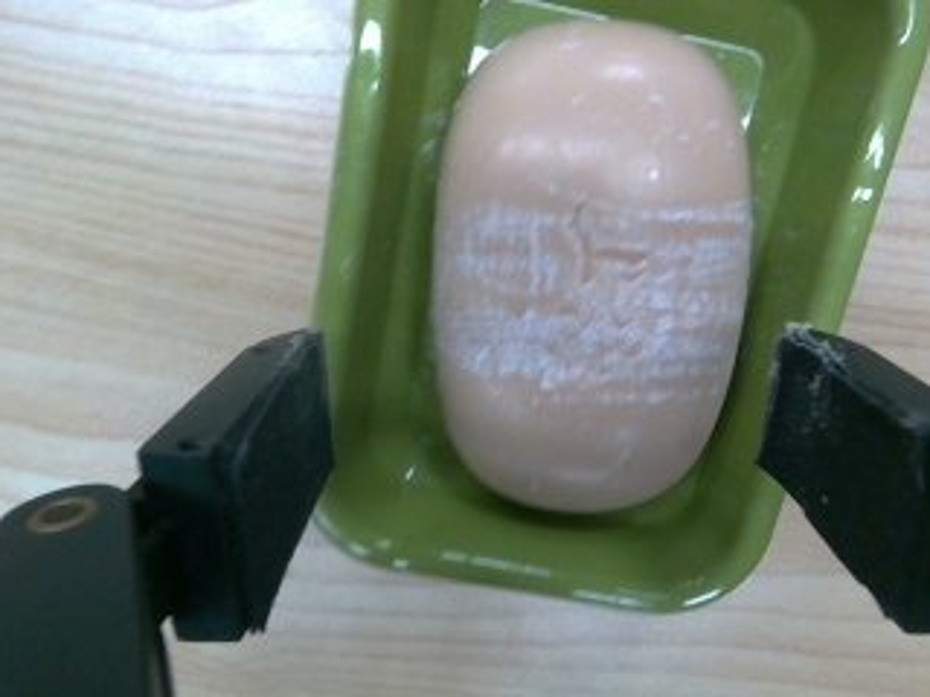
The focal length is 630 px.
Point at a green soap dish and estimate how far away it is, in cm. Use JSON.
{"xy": [821, 59], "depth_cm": 11.9}
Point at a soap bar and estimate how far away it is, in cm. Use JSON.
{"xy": [640, 196], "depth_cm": 8.0}
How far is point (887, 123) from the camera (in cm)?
10.7
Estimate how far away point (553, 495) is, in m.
0.116
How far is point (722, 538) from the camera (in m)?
0.123
